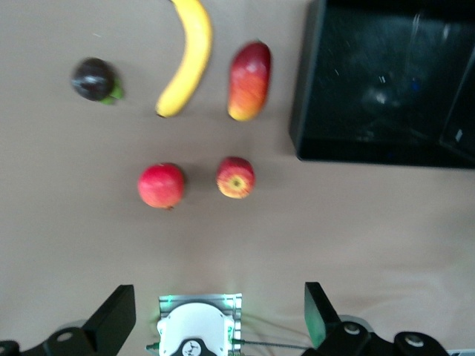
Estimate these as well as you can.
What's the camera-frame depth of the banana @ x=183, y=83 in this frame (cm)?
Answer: 44.5
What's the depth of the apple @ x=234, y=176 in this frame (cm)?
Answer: 48.3
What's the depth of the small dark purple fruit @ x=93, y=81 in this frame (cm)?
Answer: 41.4
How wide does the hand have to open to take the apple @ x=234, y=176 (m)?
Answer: 0.066
